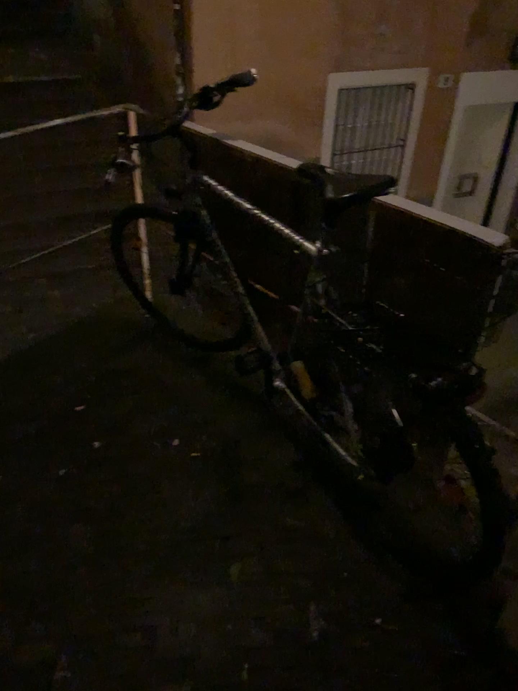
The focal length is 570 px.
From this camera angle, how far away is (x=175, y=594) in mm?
1524

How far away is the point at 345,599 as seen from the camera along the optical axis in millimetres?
1531

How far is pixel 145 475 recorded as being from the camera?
1872 millimetres

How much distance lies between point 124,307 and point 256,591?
5.17ft

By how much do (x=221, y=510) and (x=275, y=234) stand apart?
0.92m

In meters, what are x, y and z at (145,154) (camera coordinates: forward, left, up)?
(1.92, 0.38, 0.62)

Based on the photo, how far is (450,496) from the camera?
4.74ft

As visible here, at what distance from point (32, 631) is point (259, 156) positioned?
150 cm

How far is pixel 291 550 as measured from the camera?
1649 mm

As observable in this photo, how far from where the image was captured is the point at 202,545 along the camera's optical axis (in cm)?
166

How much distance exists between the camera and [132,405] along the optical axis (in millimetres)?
2156

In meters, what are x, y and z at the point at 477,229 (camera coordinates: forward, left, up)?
(1.35, -0.52, 0.26)

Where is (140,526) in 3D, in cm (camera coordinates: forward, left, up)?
(171, 35, -56)

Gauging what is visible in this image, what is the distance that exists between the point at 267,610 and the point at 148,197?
1.39 metres

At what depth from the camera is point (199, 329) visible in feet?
8.00

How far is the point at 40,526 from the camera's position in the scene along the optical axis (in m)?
1.69
